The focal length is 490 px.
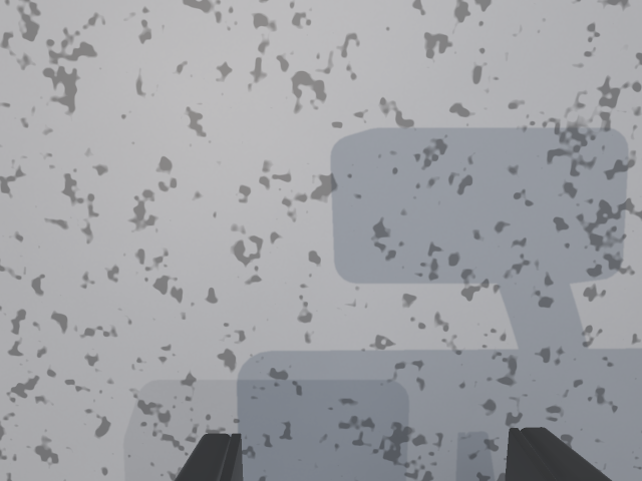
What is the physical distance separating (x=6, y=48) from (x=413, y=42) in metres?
0.093

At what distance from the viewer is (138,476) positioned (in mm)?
129

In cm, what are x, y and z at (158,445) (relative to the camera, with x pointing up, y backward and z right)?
(-5.4, -12.7, -4.2)

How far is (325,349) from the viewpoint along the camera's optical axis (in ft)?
0.402

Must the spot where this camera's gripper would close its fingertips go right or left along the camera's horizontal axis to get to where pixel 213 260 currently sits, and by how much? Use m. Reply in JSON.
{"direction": "left", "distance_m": 0.037}

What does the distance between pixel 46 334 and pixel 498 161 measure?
0.119 metres

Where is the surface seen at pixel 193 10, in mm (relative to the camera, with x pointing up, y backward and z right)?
(52, -110, -29)

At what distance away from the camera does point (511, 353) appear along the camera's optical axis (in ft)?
0.402

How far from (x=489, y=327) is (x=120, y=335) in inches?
3.63

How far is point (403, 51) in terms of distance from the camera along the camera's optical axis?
0.111 metres

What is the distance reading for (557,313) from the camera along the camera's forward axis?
12.1 cm

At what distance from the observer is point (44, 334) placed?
122 millimetres

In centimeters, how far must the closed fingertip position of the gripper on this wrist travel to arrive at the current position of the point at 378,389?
3.0

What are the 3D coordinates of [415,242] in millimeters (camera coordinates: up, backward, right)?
(0, -118, 23)

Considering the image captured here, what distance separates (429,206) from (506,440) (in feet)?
0.213

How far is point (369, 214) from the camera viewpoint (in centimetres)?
11.7

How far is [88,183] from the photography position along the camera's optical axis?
0.381 feet

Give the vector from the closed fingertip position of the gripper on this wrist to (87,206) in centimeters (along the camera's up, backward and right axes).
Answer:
(5.3, -2.2, -6.7)

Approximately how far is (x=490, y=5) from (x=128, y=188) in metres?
0.093

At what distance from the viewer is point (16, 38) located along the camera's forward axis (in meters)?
0.111
